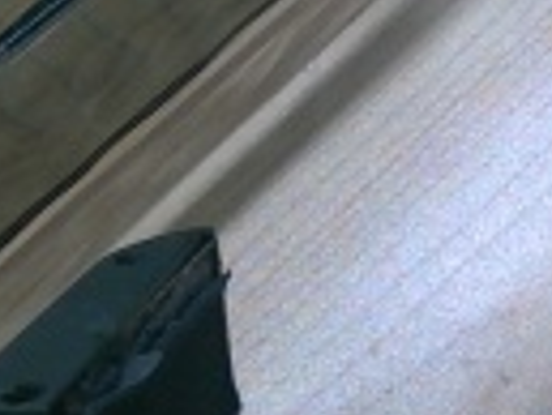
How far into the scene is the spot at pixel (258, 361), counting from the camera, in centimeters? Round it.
14 centimeters
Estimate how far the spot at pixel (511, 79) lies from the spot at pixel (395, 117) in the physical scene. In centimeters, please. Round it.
2 centimeters
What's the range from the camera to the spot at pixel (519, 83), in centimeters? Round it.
15 centimeters
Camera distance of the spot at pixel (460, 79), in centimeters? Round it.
15 centimeters
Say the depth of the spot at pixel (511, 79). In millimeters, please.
151 millimeters
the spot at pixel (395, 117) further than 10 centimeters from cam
Yes
